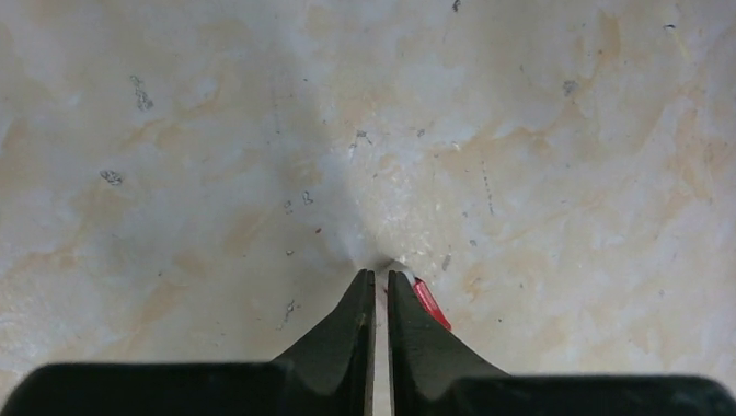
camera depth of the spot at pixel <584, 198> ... 20 centimeters
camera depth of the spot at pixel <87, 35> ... 13 centimeters
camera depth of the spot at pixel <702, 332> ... 23 centimeters
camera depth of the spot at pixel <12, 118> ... 13 centimeters
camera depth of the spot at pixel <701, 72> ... 21 centimeters
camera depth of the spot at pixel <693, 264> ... 22 centimeters
